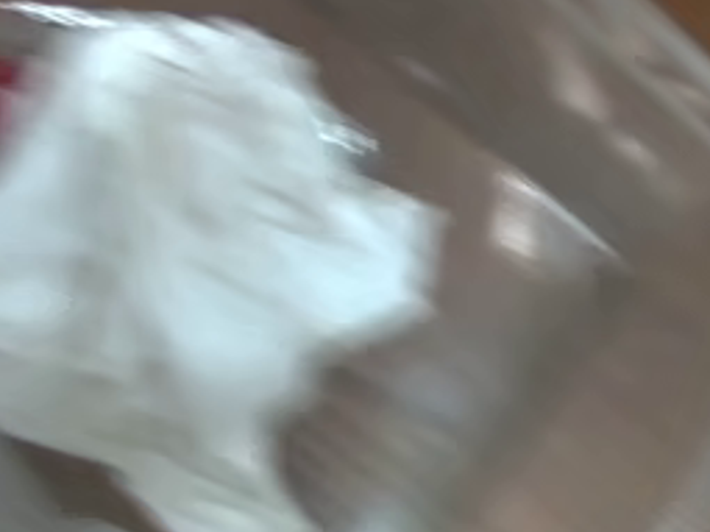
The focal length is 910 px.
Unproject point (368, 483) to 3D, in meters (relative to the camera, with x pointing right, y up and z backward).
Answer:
(0.005, -0.069, -0.285)

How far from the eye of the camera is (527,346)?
11.81 inches

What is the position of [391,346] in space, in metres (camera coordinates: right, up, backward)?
(0.013, -0.026, -0.293)

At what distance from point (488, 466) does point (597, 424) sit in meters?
0.041

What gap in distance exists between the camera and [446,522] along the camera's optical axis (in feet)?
0.941

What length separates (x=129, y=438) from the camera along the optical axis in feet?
0.826

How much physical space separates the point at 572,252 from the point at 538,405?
0.177 feet

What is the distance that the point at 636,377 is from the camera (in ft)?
0.997

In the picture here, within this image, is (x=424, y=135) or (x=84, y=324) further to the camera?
(x=424, y=135)

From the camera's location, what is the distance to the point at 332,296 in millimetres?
226

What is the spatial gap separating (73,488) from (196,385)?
0.068 metres

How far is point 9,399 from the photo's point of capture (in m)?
0.251

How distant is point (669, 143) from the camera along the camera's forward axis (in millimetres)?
261

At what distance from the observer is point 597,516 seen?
294mm

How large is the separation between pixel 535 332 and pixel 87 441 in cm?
14.4

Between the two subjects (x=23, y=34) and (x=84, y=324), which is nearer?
(x=84, y=324)

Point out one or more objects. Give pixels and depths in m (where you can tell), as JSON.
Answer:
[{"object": "crumpled white napkin", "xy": [154, 263]}, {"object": "tub", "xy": [680, 318], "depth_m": 0.308}]

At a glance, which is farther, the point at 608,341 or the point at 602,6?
the point at 608,341
